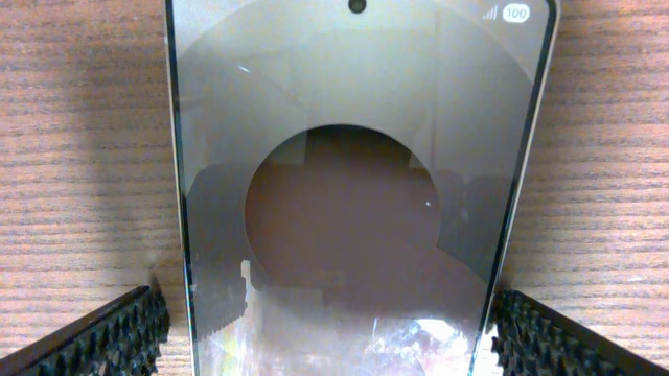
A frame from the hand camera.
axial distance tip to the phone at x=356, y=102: 6 mm
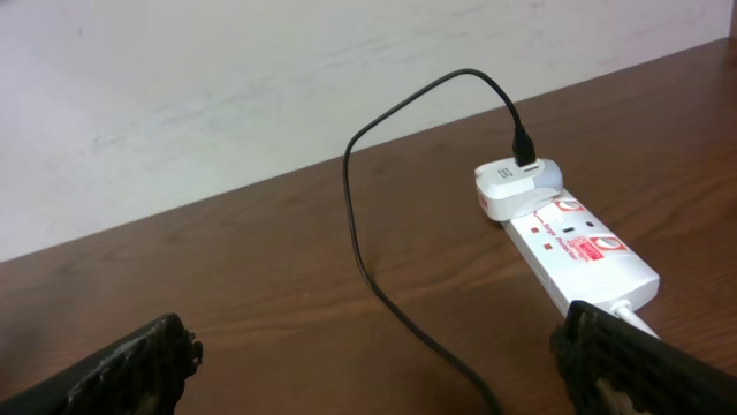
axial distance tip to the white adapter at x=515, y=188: 224 mm
